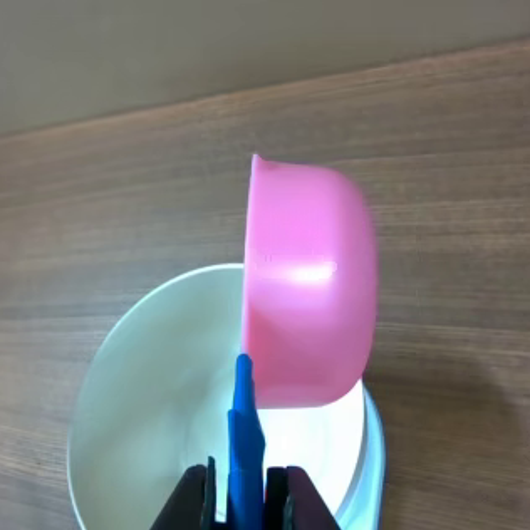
Does the pink scoop fit in 3 inches of space side to side? Answer yes or no.
Answer:
Yes
The length of the pink scoop is what?
Answer:
Approx. 2.5 inches
